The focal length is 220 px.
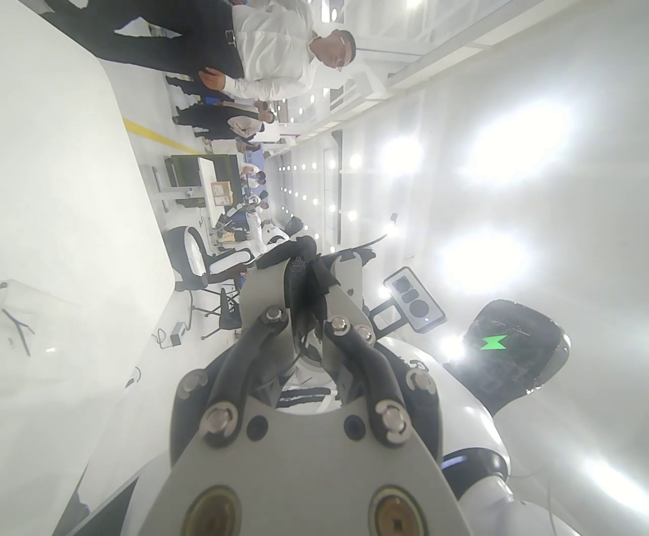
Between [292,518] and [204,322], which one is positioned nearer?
[292,518]

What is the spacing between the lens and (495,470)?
366mm

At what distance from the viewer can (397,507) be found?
1.94 inches

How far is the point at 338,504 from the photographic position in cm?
4.9

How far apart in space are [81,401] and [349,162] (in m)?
6.31

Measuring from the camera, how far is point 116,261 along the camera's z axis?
1.545 ft

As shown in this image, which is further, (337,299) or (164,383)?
(164,383)

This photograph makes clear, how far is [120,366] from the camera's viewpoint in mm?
426

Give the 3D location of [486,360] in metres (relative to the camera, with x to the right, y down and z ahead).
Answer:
(0.389, 0.210, 0.506)

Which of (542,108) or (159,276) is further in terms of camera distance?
(542,108)

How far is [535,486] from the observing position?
3371 millimetres

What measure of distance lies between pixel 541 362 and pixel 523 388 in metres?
0.07

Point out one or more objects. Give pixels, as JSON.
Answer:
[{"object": "zip tie", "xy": [372, 240]}]

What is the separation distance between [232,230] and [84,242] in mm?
3732

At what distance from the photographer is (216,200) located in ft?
7.62

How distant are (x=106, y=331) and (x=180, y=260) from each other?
7.029 ft

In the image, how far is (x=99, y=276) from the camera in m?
0.41

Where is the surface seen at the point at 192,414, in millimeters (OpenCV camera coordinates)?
(-35, 44, 67)
